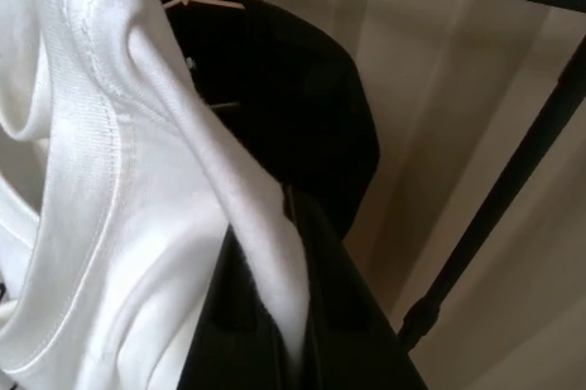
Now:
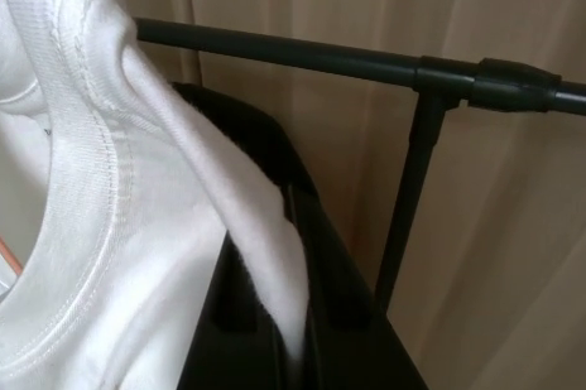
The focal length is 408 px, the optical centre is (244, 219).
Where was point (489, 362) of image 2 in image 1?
[514, 335]
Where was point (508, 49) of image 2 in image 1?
out of view
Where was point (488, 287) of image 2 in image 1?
[535, 260]
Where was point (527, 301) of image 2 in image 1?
[576, 279]
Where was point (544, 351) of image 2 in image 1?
[579, 331]
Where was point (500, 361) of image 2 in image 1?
[527, 335]
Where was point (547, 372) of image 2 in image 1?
[575, 352]
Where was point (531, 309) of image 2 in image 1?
[577, 288]
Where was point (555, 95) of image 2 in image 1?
out of view
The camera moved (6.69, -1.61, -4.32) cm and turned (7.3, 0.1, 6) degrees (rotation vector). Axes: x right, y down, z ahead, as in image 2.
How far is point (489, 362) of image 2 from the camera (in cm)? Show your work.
In image 1: (514, 335)
Lens distortion: small
Without the rotation = (514, 335) rotated by (-7.3, -0.1, -6) degrees = (538, 363)
Shift in x = 538 − 489 = 49 px
Pixels from centre = 538 − 244 = 294 px
Depth = (focal length × move right − pixels from centre × move ahead) ÷ shift = (408 × 6.69 − 294 × (-4.32)) ÷ 49 = (2729.52 − (-1270.08)) ÷ 49 = 3999.6 ÷ 49 = 81.6 cm
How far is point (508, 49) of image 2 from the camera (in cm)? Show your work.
In image 1: out of view, so can't triangulate
Depth by eye ≈ 42.3 cm
